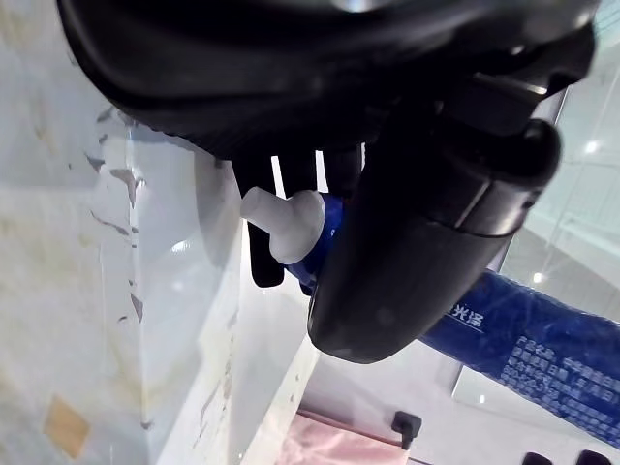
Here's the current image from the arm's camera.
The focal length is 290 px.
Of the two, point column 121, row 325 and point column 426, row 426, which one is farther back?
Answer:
point column 426, row 426
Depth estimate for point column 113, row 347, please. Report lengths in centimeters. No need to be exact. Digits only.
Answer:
12
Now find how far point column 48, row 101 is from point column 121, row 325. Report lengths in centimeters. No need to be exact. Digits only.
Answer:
8
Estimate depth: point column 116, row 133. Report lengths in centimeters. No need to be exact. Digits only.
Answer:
9
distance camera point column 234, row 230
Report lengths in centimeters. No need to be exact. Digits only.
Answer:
16
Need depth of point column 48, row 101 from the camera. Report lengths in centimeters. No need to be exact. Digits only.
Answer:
9
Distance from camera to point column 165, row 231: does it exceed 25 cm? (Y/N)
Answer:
N
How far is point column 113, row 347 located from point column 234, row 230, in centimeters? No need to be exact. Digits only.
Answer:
8
